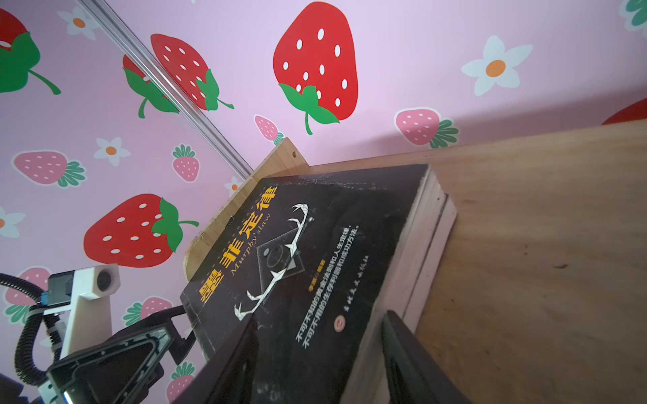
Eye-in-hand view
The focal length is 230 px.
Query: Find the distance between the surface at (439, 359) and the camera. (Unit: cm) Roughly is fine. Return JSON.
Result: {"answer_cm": 10}
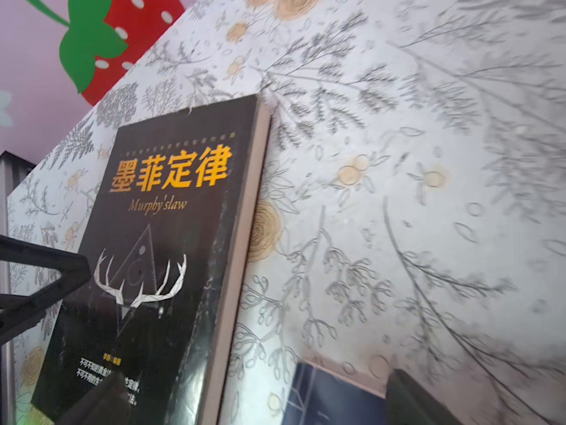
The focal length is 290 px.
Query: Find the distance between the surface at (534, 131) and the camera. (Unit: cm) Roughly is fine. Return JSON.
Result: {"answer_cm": 15}
